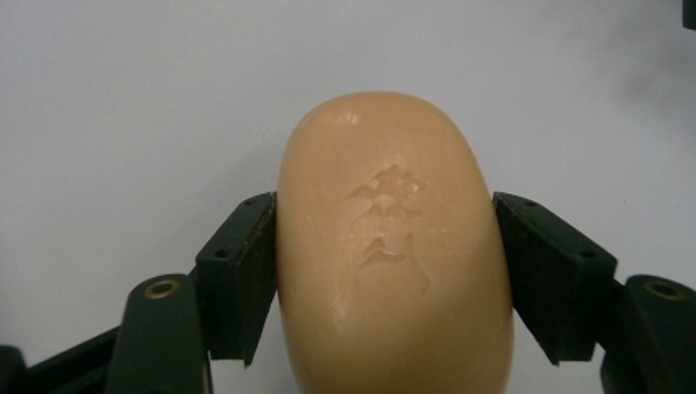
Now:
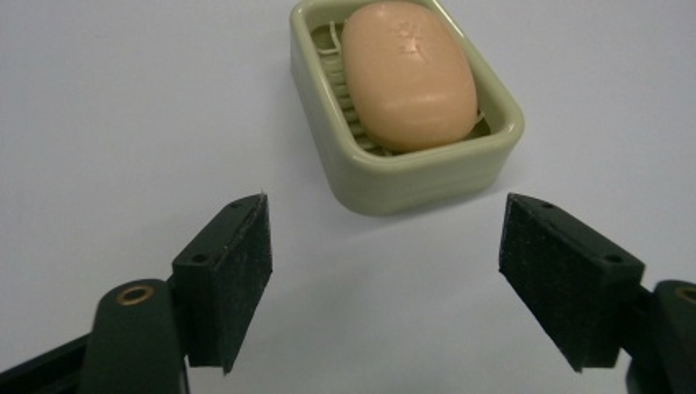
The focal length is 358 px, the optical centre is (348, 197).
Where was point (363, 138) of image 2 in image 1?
out of view
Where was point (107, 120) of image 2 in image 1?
out of view
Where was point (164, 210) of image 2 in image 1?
out of view
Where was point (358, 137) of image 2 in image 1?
out of view
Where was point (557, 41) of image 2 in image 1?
[144, 131]
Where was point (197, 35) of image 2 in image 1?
out of view
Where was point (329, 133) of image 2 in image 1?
out of view
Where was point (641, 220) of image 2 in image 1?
out of view
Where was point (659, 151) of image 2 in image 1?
hidden
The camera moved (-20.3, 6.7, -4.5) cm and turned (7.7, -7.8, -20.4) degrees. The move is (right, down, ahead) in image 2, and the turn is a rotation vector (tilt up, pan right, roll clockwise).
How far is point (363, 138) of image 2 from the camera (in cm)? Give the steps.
Match in image 1: out of view, so can't triangulate
Depth ≈ 15.7 cm
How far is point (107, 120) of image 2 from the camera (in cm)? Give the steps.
Match in image 1: out of view, so can't triangulate
Depth ≈ 18.1 cm
